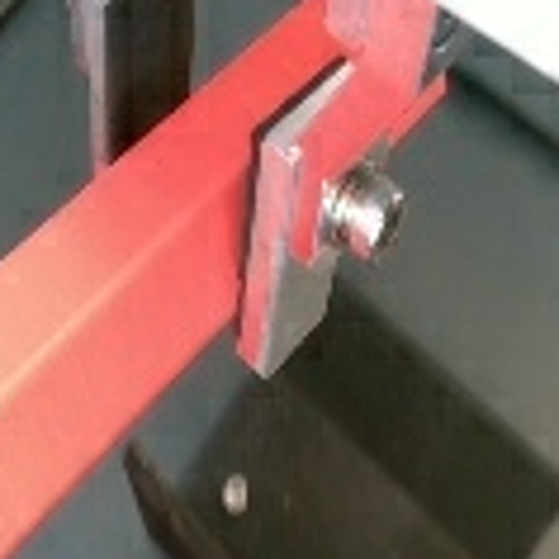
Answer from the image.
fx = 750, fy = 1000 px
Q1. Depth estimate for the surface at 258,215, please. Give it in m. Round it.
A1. 0.13 meters

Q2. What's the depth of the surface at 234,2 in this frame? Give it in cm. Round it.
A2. 41 centimeters

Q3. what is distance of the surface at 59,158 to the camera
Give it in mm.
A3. 370 millimeters

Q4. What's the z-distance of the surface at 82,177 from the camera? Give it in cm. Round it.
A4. 37 centimeters

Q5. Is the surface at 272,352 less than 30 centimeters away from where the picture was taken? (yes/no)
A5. Yes

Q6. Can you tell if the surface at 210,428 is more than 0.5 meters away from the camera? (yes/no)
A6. No

